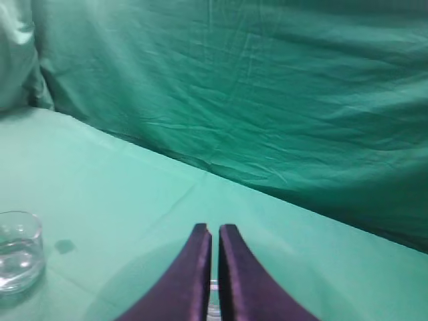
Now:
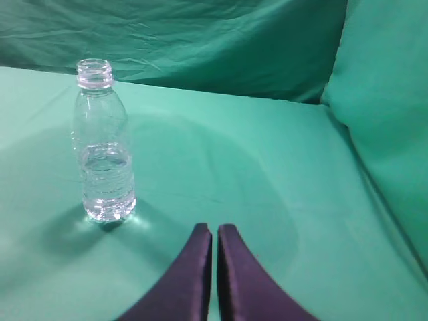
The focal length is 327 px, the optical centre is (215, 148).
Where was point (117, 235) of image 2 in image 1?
out of view
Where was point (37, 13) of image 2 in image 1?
[181, 109]
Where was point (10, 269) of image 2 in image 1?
out of view
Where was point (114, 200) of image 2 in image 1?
out of view
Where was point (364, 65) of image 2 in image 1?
out of view
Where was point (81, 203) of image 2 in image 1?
out of view
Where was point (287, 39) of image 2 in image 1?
out of view
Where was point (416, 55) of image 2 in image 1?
out of view
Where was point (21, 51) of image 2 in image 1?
[160, 137]
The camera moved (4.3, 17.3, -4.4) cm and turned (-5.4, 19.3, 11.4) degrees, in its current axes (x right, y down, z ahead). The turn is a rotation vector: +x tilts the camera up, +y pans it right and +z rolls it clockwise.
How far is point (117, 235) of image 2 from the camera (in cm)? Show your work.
Same point in image 1: out of view, so can't triangulate
Depth by eye ≈ 36.4 cm
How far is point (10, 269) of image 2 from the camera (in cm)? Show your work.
Same point in image 1: out of view, so can't triangulate
Depth by eye ≈ 32.0 cm
